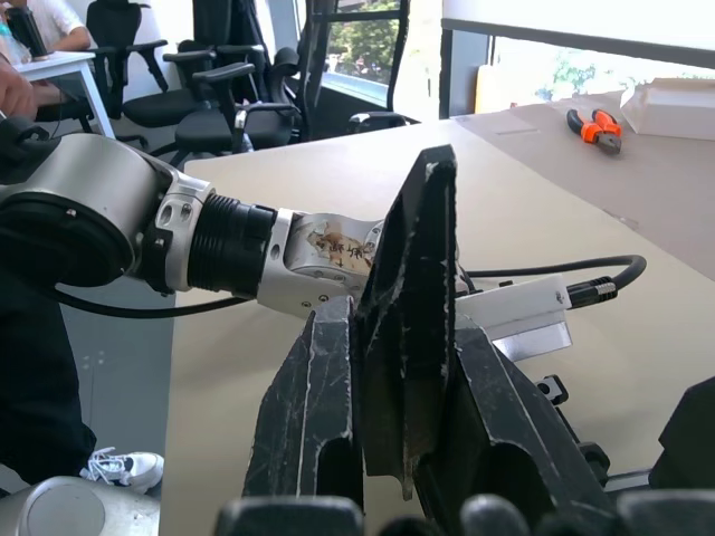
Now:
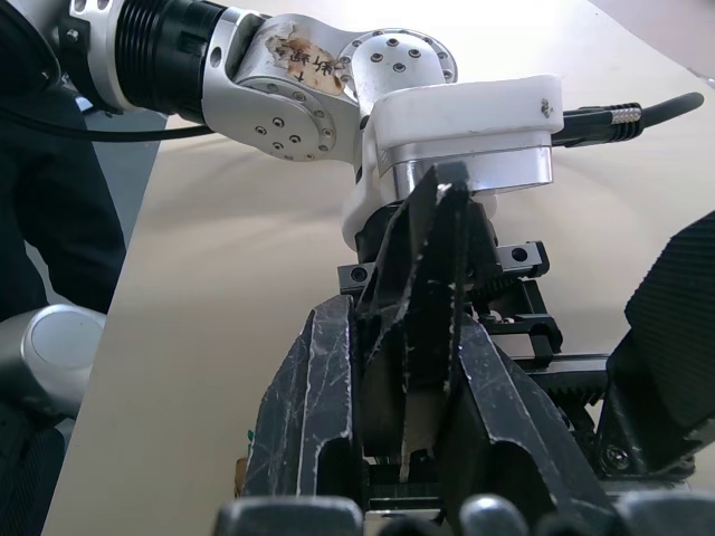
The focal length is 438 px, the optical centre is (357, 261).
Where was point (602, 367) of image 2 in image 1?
[646, 482]
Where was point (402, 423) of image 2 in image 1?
on the gripper
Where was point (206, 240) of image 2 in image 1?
[248, 400]
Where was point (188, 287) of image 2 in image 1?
[241, 449]
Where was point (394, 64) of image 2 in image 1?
hidden
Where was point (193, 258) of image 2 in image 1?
[240, 419]
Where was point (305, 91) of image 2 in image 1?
[345, 273]
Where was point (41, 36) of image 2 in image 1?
[127, 240]
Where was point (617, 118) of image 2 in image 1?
[600, 291]
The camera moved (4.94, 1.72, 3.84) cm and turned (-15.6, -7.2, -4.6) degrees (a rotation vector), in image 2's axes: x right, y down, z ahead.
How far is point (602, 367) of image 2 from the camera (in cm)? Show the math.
Match in image 1: (646, 482)
Lens distortion: too large to triangulate
Depth by eye ≈ 11.3 cm
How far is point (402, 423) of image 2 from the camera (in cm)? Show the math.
Match in image 1: it moves with the camera, so can't triangulate
Depth by eye ≈ 7.2 cm
